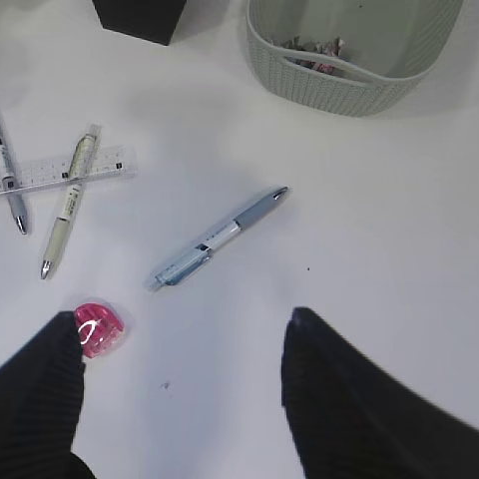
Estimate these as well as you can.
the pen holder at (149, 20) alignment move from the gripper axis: left 1.9 cm, up 5.3 cm
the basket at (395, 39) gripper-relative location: right 20.8 cm, up 3.7 cm, forward 37.8 cm
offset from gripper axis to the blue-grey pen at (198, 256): right 2.1 cm, down 12.7 cm
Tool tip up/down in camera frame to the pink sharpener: down
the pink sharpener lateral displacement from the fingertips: left 6.0 cm
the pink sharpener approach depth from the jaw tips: 22.9 cm
